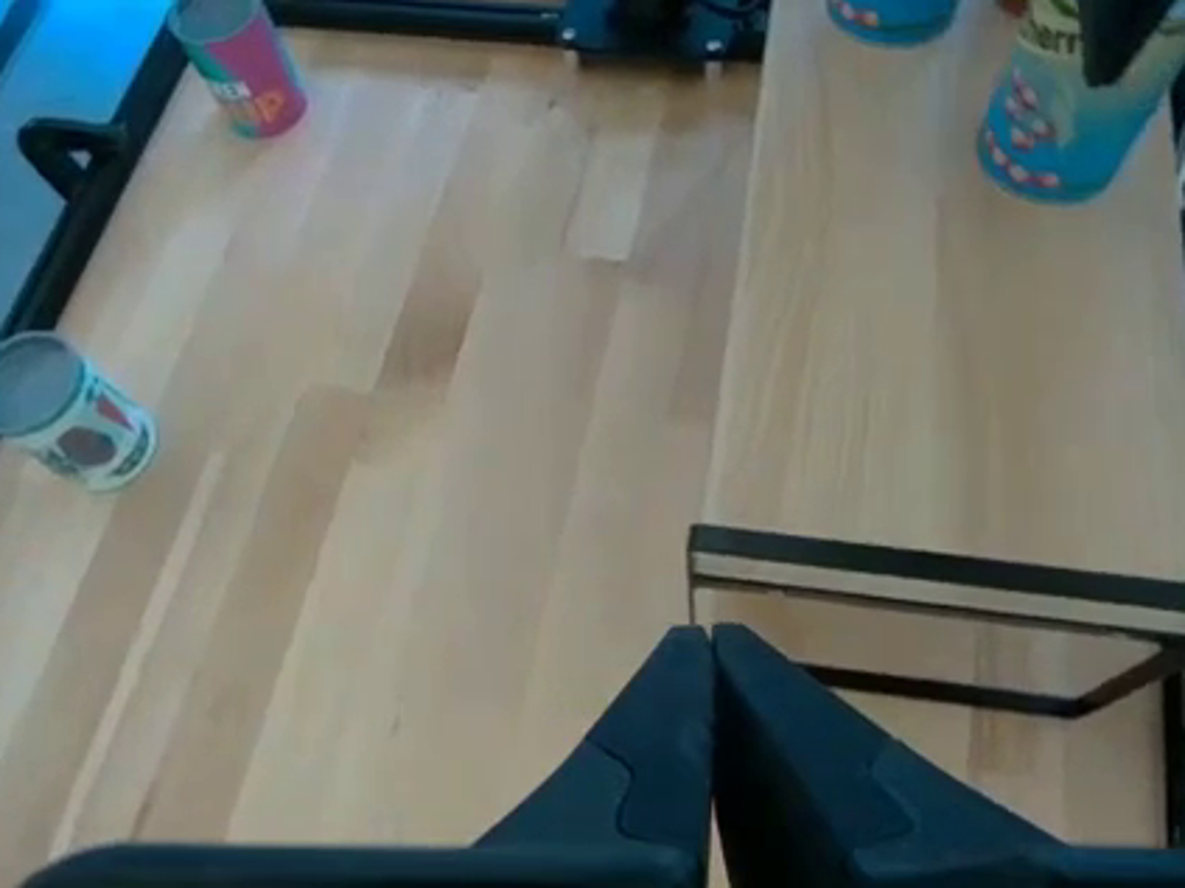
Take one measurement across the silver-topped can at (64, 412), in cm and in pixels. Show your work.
Actual size ≈ 6.1 cm
Edges: (37, 458), (93, 367)
Size in the image = √((93 - 37)² + (458 - 367)²) = 107 px
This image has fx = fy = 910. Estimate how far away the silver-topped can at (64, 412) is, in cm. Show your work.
Depth = focal length · actual size / size in the image = 910 · 6.1 / 107 = 51.9 cm
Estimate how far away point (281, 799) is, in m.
0.488
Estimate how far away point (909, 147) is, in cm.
44.1
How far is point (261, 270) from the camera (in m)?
0.632
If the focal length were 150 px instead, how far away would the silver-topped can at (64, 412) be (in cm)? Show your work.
Depth = focal length · actual size / size in the image = 150 · 6.1 / 107 = 8.6 cm
